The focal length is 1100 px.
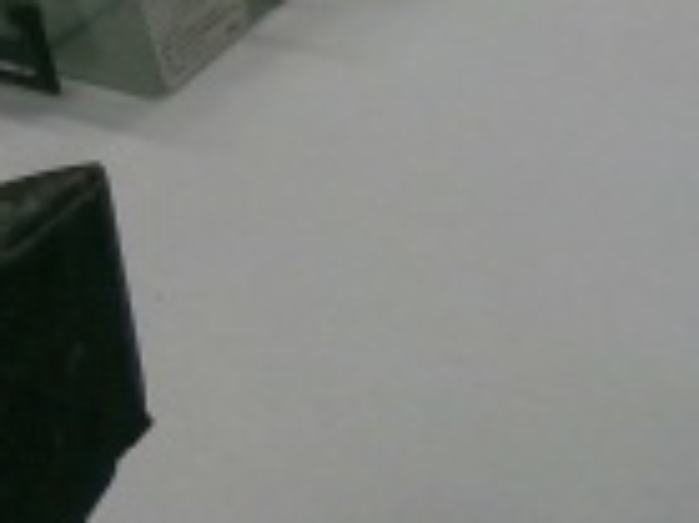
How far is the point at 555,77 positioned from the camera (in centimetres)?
27.4

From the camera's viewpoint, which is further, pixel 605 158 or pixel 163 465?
pixel 605 158

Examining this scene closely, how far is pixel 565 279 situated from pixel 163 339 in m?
0.080

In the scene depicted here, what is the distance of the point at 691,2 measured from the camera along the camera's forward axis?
0.289m

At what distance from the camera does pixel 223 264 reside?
0.243 metres

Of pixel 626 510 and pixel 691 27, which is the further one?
pixel 691 27

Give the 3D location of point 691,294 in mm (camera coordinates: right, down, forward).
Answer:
(67, 7, 209)

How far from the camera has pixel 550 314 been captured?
0.213 m

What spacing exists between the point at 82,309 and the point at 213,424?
0.413 feet

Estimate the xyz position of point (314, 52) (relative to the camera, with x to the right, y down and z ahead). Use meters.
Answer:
(-0.008, -0.056, 0.302)

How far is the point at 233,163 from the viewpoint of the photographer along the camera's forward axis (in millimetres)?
269

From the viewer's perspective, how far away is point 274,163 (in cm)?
26.6

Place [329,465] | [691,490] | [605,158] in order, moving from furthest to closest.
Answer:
1. [605,158]
2. [329,465]
3. [691,490]

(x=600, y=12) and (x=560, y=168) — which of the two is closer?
(x=560, y=168)

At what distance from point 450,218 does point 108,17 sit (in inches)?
4.01

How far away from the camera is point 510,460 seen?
190 millimetres

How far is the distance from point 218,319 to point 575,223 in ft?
0.249

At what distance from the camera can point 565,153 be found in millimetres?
249

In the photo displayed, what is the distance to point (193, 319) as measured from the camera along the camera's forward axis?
233mm

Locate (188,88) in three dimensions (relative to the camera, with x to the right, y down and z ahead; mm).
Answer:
(-40, -45, 298)

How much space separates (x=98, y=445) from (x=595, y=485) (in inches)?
4.44

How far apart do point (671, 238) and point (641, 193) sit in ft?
0.052

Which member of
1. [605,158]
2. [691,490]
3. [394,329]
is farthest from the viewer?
[605,158]
